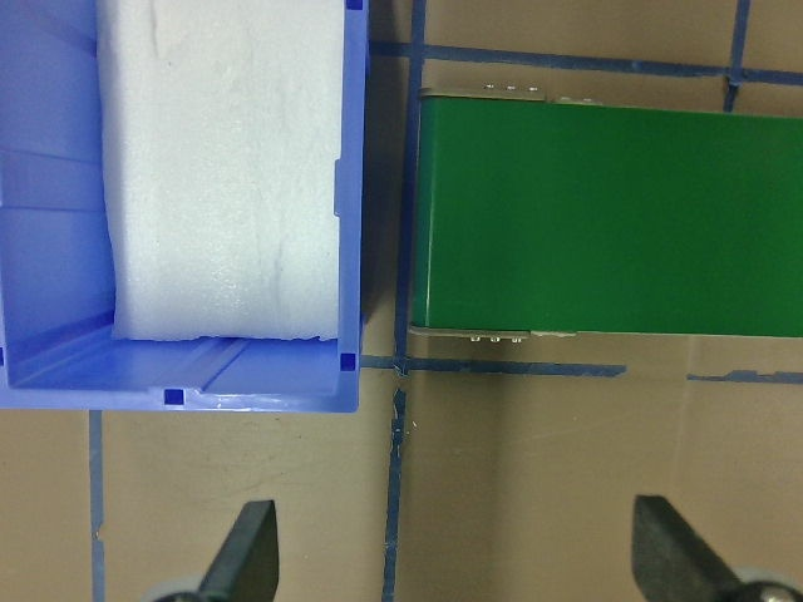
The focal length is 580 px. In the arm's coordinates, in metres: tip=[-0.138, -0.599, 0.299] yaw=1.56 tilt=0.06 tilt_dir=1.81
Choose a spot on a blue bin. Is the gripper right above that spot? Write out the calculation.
Blue bin: at (63, 360)
Where the gripper would land: (401, 338)
Offset right in the picture ≈ -0.216 m
Offset up in the picture ≈ 0.007 m, after correcting for the viewing angle (in raw pixels, the point is below the landing spot)
Picture right, in the arm's axes = (cos(yaw), sin(yaw)) = (cos(1.56), sin(1.56)) = (0.011, 1.000)
Picture up, in the arm's axes = (-sin(yaw), cos(yaw)) = (-1.000, 0.011)
Move = offset right * picture right + offset up * picture up = -0.216 * (0.011, 1.000) + 0.007 * (-1.000, 0.011) = (-0.009, -0.216) m
Goal = tip + move = (-0.138, -0.599) + (-0.009, -0.216) = (-0.147, -0.815) m
Length of the move = sqrt((-0.009)^2 + (-0.216)^2) = 0.216 m
Lined up (within 0.02 m)? 0.216 >= 0.02, so no
